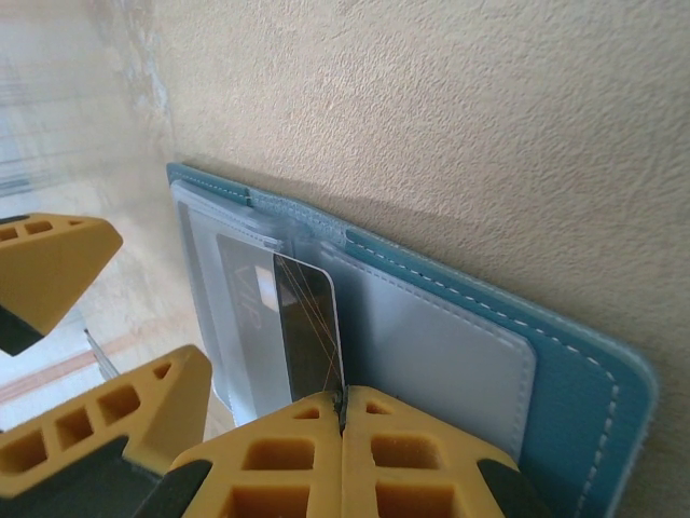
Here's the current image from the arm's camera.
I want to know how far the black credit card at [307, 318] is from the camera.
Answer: Roughly 107 mm.
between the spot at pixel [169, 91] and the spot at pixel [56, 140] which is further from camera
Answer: The spot at pixel [56, 140].
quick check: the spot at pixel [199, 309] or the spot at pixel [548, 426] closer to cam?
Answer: The spot at pixel [548, 426].
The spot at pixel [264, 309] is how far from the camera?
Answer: Roughly 120 mm.
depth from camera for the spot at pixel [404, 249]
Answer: Roughly 83 mm.
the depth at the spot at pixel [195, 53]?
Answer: Roughly 124 mm.
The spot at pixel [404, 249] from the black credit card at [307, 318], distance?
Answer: Roughly 36 mm.
